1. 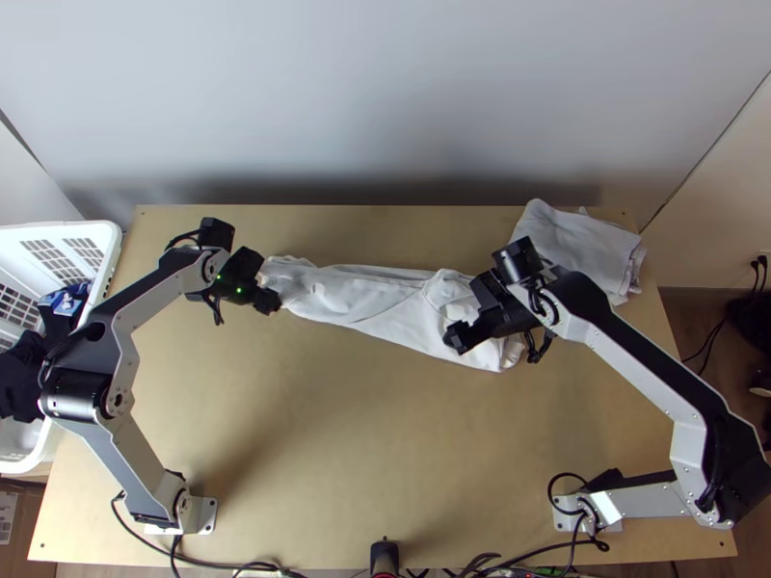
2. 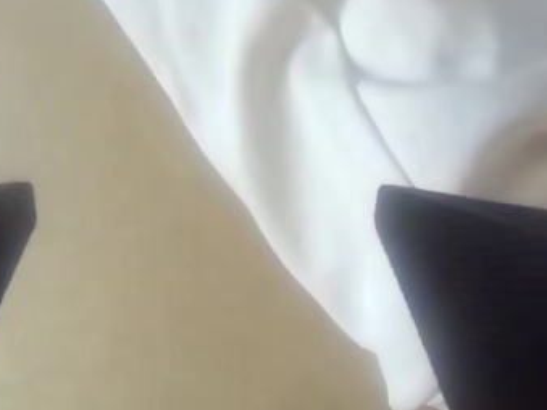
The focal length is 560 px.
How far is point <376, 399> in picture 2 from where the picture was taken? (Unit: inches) 9.0 in
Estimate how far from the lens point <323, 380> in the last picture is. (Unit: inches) 9.1 in
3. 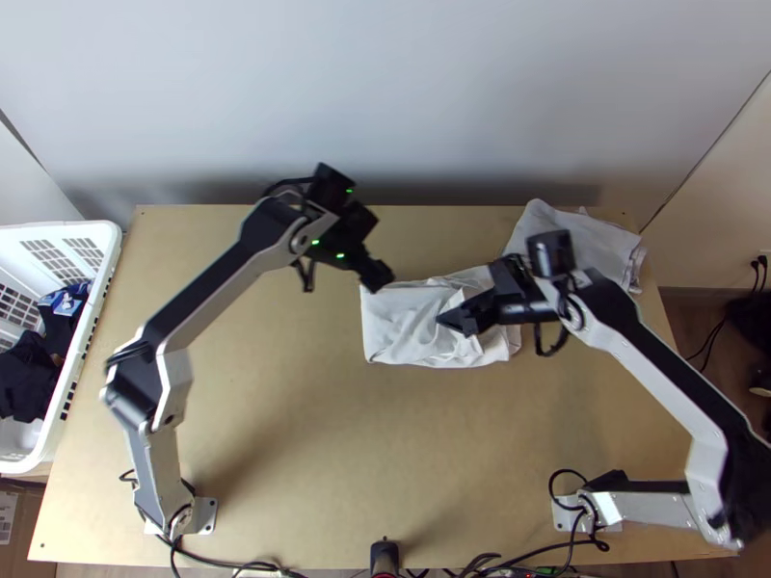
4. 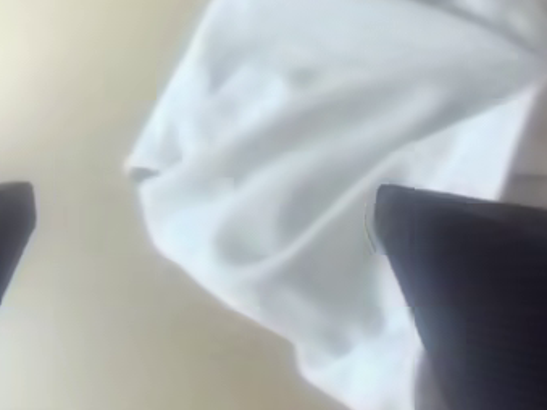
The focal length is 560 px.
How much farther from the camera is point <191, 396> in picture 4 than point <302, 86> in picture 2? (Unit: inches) 4.0 in
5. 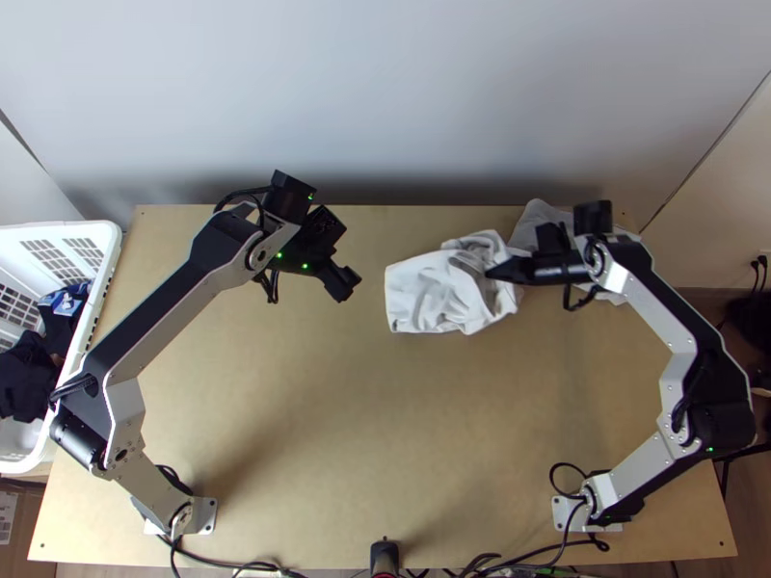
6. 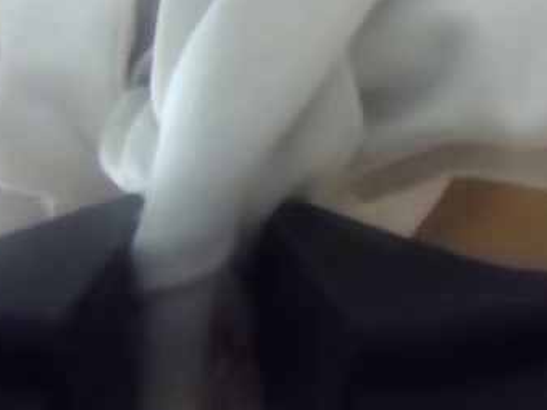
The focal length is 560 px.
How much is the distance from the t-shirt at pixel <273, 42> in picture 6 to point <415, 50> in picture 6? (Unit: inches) 1.2 in
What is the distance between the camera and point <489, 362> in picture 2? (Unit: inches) 3.1 in
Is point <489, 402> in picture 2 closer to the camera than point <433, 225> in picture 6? yep
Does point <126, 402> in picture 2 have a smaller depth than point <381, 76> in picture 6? nope
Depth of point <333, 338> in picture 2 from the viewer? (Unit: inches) 9.0 in
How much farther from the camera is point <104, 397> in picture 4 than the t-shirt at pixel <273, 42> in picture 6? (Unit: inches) 8.6 in
